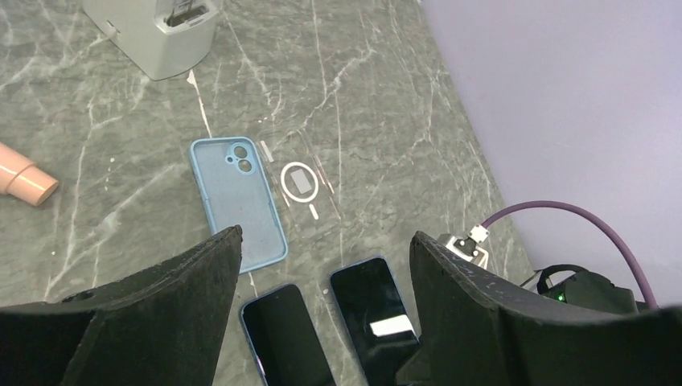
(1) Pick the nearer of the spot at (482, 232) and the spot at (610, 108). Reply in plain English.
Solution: the spot at (482, 232)
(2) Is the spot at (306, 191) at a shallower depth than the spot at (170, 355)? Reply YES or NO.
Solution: NO
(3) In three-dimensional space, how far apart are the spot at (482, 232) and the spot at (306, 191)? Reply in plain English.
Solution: That's roughly 21.6cm.
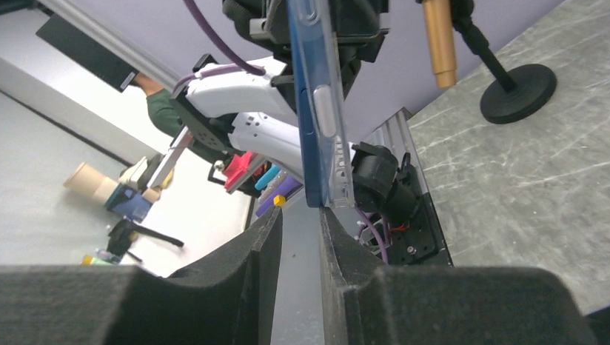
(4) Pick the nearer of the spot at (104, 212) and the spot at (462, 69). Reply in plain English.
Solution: the spot at (462, 69)
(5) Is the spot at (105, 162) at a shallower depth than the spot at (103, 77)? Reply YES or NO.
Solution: NO
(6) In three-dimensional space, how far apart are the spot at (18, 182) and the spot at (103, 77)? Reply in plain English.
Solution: That's roughly 226.4cm.
